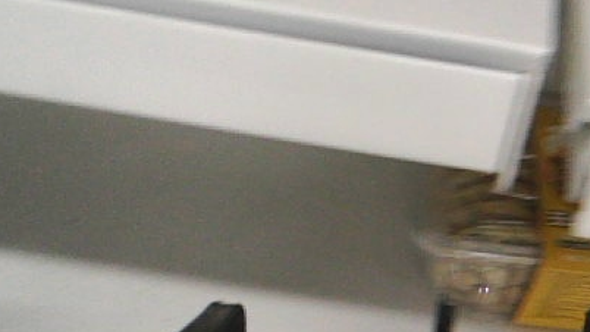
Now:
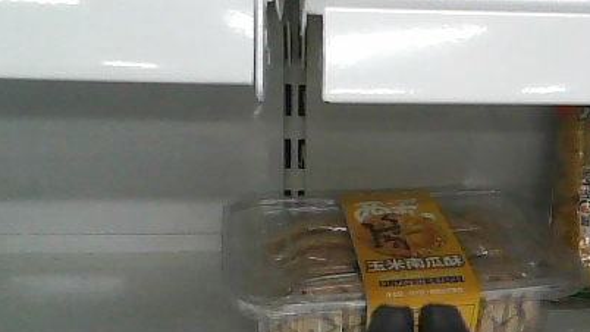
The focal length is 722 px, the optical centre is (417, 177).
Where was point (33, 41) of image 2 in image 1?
[284, 96]
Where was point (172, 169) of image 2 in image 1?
hidden
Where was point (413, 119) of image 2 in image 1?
out of view
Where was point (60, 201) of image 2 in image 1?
hidden
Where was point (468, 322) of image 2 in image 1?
out of view
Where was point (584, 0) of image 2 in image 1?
out of view
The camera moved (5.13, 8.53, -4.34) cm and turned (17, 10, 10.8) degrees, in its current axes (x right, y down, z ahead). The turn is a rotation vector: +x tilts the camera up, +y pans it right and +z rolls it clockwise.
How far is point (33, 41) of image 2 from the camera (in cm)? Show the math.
In image 1: (284, 96)
Lens distortion: small
Without the rotation = (284, 96) rotated by (-17, -10, -10.8) degrees = (151, 354)
Parallax in y = 354 - 41 = 313 px
Pixels from centre = 354 - 177 = 177 px
Depth = (focal length × move down - pixels from centre × move ahead) / parallax = (722 × 8.53 - 177 × (-4.34)) / 313 = (6158.66 - (-768.18)) / 313 = 6926.84 / 313 = 22.1 cm
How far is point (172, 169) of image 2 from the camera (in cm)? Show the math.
In image 1: hidden, so can't triangulate
Depth by eye ≈ 61.8 cm
